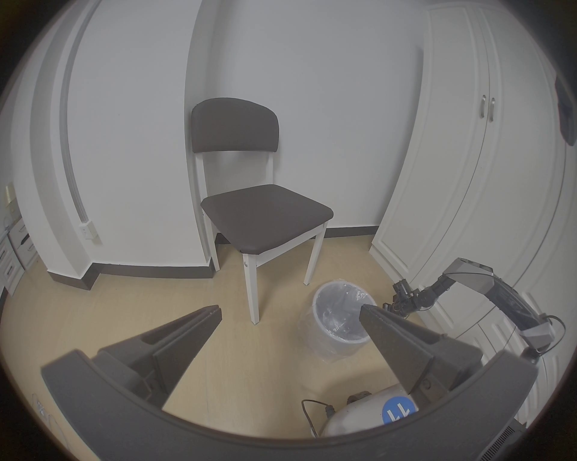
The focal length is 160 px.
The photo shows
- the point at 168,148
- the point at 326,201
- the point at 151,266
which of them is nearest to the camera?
the point at 168,148

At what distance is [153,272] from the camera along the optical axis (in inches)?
25.22

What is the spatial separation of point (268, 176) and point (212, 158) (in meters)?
0.298

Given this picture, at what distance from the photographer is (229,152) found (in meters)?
0.699

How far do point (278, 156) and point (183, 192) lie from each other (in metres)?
0.505

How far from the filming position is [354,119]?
732 mm

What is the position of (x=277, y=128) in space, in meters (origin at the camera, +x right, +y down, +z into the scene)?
(-0.048, -0.471, 0.635)

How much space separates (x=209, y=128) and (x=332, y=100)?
0.642 meters

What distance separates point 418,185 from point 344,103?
59.6 cm

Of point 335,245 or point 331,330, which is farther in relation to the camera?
point 335,245

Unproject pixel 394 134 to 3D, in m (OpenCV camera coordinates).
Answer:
(0.715, -0.651, 0.815)

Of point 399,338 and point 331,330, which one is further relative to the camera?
point 331,330

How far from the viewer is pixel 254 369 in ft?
1.425

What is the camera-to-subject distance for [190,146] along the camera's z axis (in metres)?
0.447

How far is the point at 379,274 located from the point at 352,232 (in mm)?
423

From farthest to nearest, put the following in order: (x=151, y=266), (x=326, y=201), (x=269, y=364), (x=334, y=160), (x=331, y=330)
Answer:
(x=326, y=201) → (x=334, y=160) → (x=151, y=266) → (x=331, y=330) → (x=269, y=364)

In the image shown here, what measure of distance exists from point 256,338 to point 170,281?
0.534 m

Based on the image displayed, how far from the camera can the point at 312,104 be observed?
2.147 feet

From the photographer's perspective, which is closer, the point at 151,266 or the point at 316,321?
the point at 316,321

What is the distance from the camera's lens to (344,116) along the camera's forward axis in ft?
2.346

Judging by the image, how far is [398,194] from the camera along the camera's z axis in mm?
796

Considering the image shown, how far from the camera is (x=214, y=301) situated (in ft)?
2.113

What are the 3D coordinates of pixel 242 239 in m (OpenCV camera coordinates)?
(-0.109, 0.022, 0.360)
